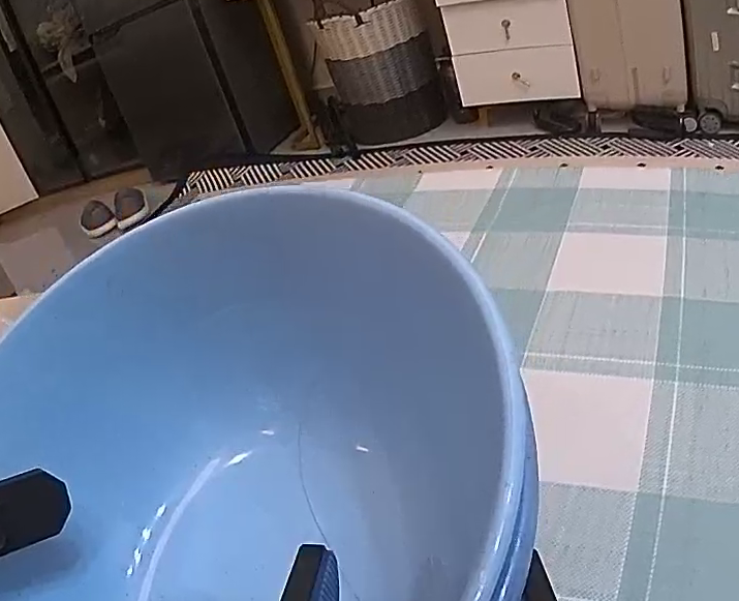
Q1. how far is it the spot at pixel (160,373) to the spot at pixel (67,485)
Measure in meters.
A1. Close to 0.050m.

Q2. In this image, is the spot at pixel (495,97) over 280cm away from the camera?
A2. No.

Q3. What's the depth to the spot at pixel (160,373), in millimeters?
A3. 205mm or so.

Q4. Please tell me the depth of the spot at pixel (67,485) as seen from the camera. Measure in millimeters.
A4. Maybe 189mm.

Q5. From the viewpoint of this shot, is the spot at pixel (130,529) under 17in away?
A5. Yes.

